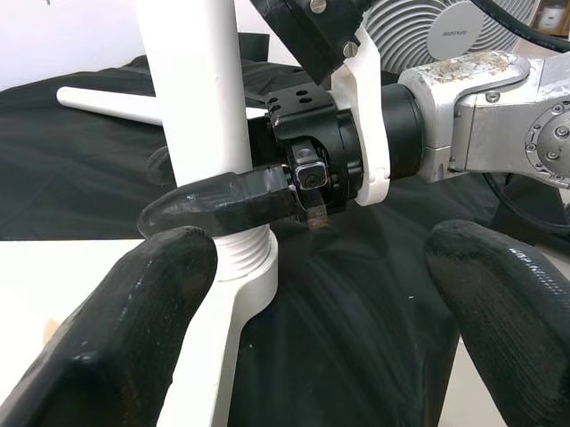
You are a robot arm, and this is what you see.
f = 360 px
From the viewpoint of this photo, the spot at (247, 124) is 0.163 metres away.
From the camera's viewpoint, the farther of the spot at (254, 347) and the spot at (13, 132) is the spot at (13, 132).
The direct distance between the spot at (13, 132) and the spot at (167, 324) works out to 0.424 metres.
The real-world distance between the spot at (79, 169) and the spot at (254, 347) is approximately 0.237 metres.
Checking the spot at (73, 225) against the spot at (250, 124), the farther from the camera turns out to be the spot at (73, 225).
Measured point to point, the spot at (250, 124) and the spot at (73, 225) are 0.176 metres apart.
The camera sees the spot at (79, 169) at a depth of 0.323 metres.
